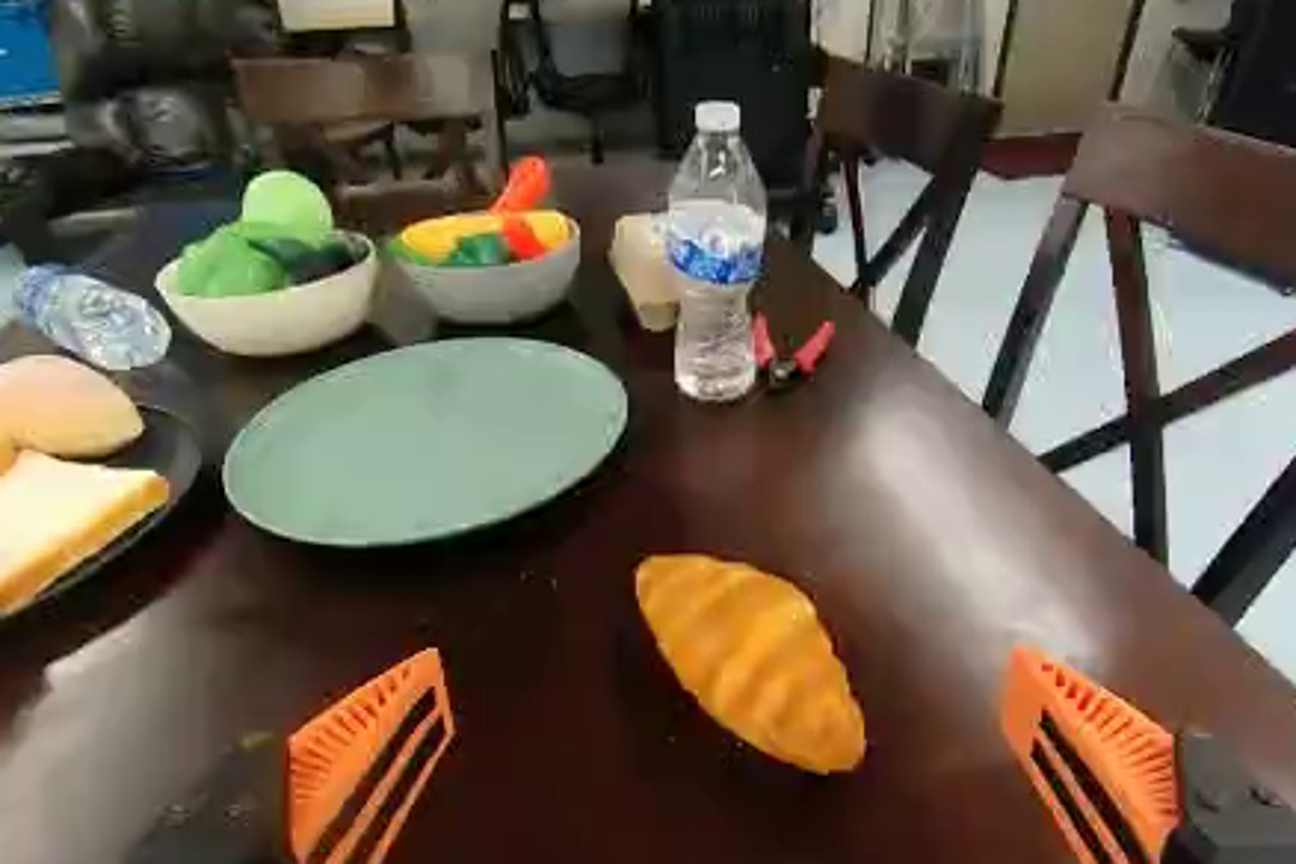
<question>how long the croissant seen at (753, 667) in real life
Tell me briefly.</question>
<answer>10.9 cm.</answer>
<question>the depth at the black plate seen at (184, 463)? Tell me briefly.</question>
<answer>45.9 cm or so.</answer>
<question>Which sits closer to the camera, the croissant seen at (753, 667) or the empty green plate seen at (430, 439), in this frame? Answer in a sentence.</question>
<answer>That would be the croissant.</answer>
<question>Edge to edge, how wide is the croissant seen at (753, 667)? Answer in a sentence.</question>
<answer>It's about 6.4 cm across.</answer>
<question>Between the black plate seen at (184, 463) and the empty green plate seen at (430, 439), what's the distance? Answer in a sentence.</question>
<answer>I'd say 15.5 cm.</answer>
